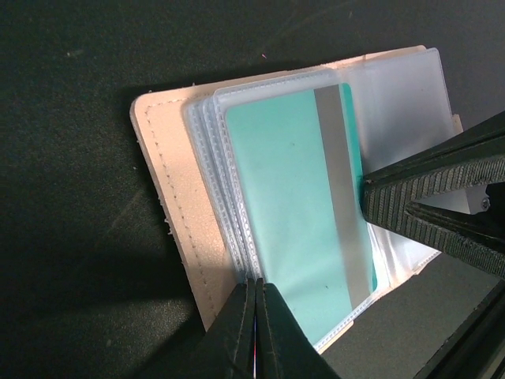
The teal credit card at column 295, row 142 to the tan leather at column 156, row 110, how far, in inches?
1.8 inches
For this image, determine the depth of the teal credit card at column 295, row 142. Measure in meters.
0.103 meters
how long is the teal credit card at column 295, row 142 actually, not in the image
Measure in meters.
0.085 meters
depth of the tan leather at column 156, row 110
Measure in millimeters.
83 millimeters
